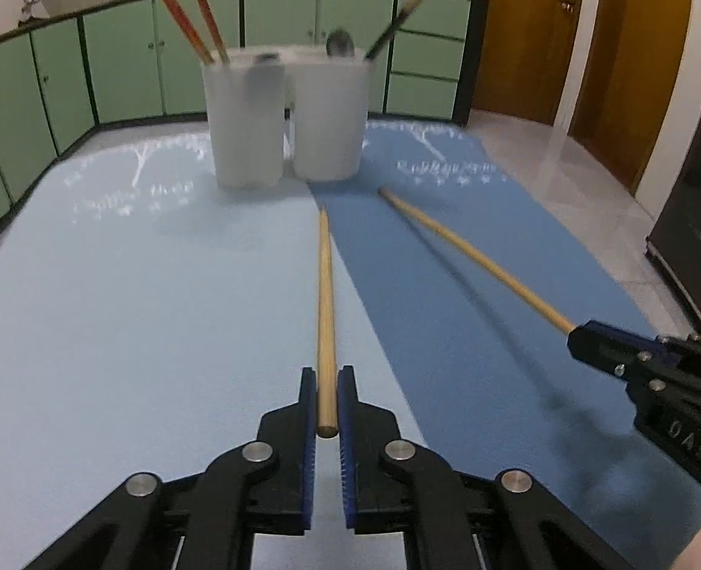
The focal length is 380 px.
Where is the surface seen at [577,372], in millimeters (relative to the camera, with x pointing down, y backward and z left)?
(59, -219, -156)

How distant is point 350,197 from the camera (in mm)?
340

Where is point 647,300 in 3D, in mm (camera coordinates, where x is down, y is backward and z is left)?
(60, -1073, -1106)

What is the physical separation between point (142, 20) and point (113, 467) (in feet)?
6.90

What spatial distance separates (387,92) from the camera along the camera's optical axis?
1.76 meters

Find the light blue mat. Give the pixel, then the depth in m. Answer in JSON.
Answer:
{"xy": [111, 323], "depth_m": 0.211}

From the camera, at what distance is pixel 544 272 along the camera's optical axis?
292 millimetres

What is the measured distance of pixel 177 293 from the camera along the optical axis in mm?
237

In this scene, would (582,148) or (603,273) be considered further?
(582,148)

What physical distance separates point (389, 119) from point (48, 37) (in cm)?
187.2

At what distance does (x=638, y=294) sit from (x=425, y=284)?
51.39 inches

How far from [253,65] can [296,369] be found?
0.759 feet

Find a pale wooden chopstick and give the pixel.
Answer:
(324,304)

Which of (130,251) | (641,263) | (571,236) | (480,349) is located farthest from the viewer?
(641,263)

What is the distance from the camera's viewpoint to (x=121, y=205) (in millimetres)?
307

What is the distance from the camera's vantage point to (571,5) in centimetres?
171.8

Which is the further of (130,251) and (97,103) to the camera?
(97,103)

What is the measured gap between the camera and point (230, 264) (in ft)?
0.86

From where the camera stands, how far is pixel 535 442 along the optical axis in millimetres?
181
